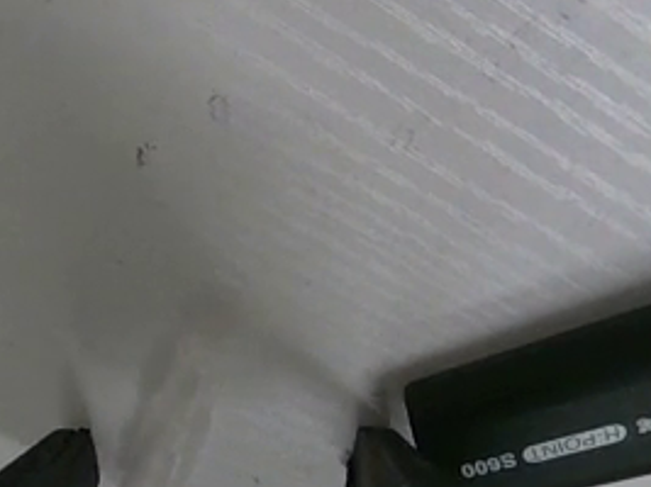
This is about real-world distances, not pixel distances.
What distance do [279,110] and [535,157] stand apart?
0.03 metres

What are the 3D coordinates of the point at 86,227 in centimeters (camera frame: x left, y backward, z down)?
(3.3, -13.0, -0.2)

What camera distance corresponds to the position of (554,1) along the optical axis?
0.12 meters

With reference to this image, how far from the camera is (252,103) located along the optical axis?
0.406 feet

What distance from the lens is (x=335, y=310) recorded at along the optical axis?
0.451ft

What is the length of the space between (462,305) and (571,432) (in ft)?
0.08

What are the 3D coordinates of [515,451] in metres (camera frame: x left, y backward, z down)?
(-0.027, -0.138, 0.030)

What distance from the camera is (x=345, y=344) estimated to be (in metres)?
0.14

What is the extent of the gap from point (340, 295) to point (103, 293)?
3.4 cm

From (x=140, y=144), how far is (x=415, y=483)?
2.20 inches

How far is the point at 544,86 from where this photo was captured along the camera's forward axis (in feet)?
0.41

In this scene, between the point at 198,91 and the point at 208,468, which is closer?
the point at 198,91

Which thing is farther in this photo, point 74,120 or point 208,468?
point 208,468

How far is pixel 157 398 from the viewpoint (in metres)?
0.14

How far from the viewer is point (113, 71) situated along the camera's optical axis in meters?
0.12

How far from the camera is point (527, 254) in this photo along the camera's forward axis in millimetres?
135

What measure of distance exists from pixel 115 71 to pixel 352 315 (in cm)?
4.7

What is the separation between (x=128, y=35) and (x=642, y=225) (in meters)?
0.07

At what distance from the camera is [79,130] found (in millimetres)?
124

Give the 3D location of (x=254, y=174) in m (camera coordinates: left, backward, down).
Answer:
(0.010, -0.128, -0.009)
